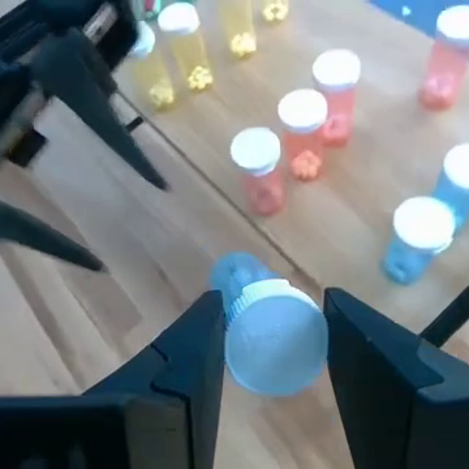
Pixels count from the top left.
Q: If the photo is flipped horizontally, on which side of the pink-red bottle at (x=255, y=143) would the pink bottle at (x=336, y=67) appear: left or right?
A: left
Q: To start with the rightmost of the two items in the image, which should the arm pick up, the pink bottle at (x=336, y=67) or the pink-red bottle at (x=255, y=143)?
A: the pink bottle
